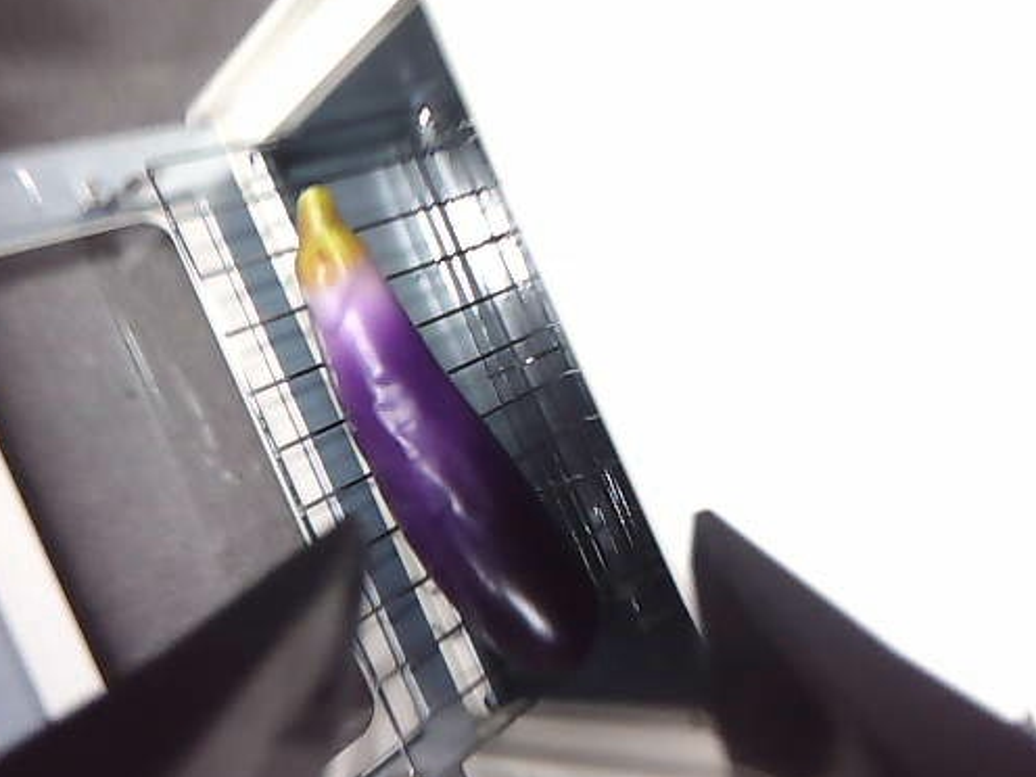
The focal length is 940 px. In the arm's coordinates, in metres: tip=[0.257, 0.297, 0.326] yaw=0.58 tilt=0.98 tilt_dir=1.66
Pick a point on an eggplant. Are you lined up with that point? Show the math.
Eggplant: at (437, 443)
Spot straight below the gripper: (72, 679)
Error right in the picture ≈ 0.089 m
Error up in the picture ≈ 0.078 m
Picture right, in the arm's axes = (cos(yaw), sin(yaw)) = (cos(0.58), sin(0.58)) = (0.836, 0.548)
Picture up, in the arm's axes = (-sin(yaw), cos(yaw)) = (-0.548, 0.836)
Move = error right × picture right + error up × picture up = 0.089 × (0.836, 0.548) + 0.078 × (-0.548, 0.836) = (0.032, 0.114) m
Target = tip + move = (0.257, 0.297) + (0.032, 0.114) = (0.289, 0.411) m
Length of the move = √(0.032² + 0.114²) = 0.118 m
Lined up (within 0.02 m)? 0.118 ≥ 0.02, so no
